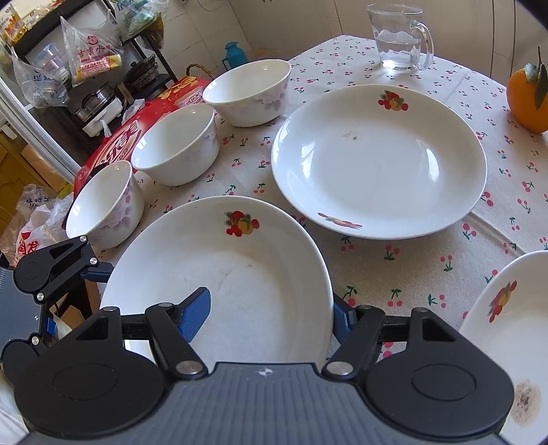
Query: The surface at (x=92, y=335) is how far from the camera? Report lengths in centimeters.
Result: Approx. 7.0cm.
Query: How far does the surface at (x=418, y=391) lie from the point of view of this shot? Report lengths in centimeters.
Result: Approx. 4.2cm.
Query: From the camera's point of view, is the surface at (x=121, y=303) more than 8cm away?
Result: Yep.
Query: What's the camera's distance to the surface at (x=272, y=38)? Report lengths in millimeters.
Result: Approx. 1306mm.
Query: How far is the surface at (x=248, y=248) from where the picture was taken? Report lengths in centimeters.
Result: Approx. 16.9cm.
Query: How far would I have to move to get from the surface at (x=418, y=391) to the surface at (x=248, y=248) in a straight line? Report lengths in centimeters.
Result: Approx. 13.7cm.
